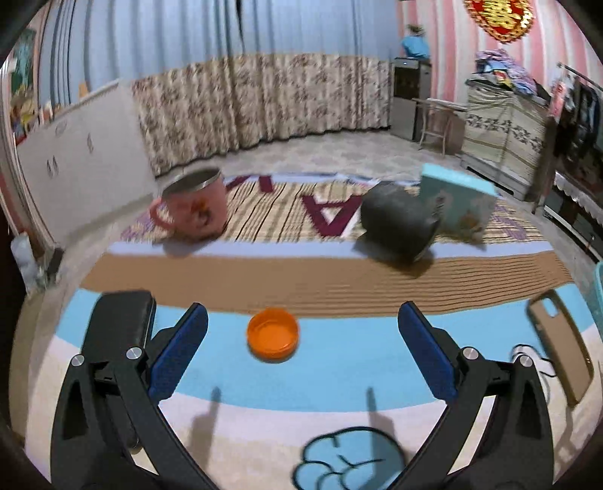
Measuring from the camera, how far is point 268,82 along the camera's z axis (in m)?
1.836

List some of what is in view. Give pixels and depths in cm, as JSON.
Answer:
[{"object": "orange cap", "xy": [272, 334], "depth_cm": 16.6}, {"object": "black case", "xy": [121, 324], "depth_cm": 15.3}, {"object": "dark pot", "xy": [400, 222], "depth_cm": 20.7}, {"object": "blanket", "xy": [339, 339], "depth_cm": 16.6}, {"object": "pink mug", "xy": [194, 207], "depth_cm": 23.3}, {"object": "teal box", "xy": [458, 200], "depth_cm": 23.7}]

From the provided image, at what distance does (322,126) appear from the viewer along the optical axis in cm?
238.2

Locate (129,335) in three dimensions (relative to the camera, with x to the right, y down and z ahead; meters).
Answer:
(-0.147, 0.082, 0.147)

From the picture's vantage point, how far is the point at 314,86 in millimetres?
2058

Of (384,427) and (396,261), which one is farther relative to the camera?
(396,261)

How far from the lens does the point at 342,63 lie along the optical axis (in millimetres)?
1974

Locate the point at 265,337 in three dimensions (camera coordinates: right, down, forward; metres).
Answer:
(-0.028, 0.074, 0.165)

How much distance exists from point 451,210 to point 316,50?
2445 millimetres

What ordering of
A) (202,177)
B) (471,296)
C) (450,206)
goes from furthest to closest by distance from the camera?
(202,177) → (450,206) → (471,296)

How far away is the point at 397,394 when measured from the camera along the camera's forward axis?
0.411 ft

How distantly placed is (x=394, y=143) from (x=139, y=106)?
249.9 cm

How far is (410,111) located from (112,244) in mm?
2853

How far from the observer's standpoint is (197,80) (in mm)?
1516

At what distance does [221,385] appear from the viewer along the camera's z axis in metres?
0.136

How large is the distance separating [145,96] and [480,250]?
7.345 feet

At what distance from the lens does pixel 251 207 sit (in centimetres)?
31.9

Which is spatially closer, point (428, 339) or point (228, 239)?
point (428, 339)
